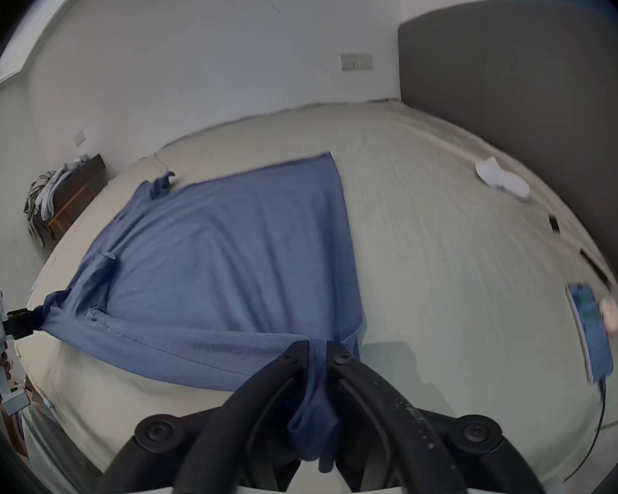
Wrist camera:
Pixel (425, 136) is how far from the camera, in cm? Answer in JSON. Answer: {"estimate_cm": 52.5}
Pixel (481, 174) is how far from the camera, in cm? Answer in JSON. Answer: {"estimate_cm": 33.5}
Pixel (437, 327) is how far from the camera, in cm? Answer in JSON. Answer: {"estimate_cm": 18.0}
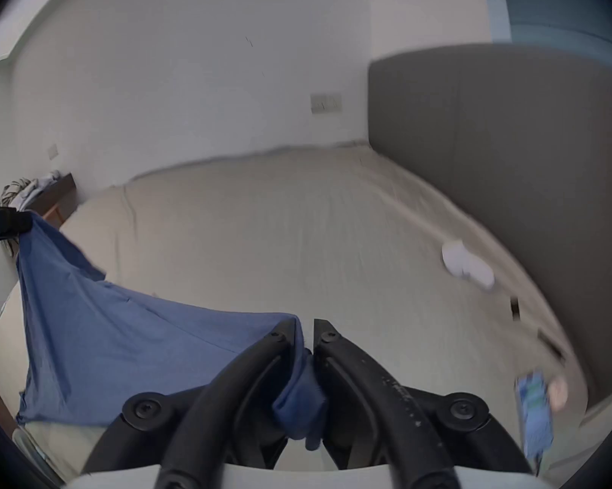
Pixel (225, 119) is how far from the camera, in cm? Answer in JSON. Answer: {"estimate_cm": 101.8}
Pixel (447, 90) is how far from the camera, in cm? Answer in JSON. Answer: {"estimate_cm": 42.2}
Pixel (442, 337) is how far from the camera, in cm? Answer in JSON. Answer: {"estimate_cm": 28.3}
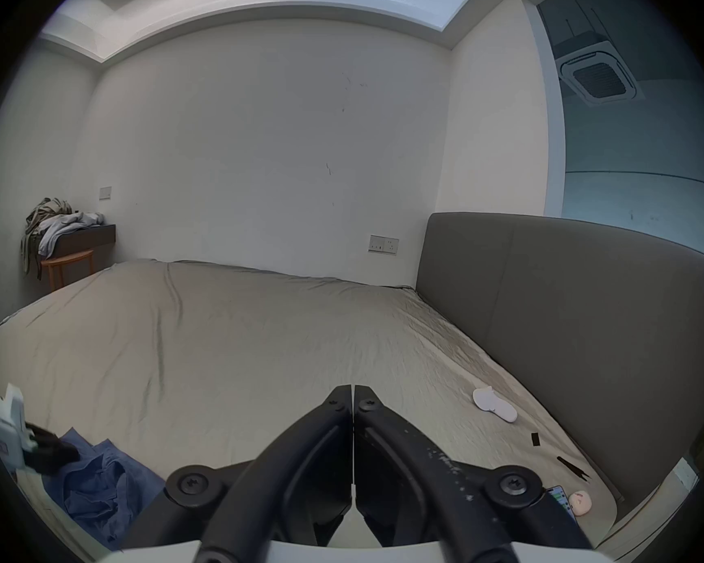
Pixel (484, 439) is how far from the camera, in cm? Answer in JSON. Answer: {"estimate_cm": 35.5}
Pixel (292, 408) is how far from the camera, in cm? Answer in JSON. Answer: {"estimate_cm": 41.3}
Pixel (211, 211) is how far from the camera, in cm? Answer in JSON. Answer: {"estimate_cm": 120.3}
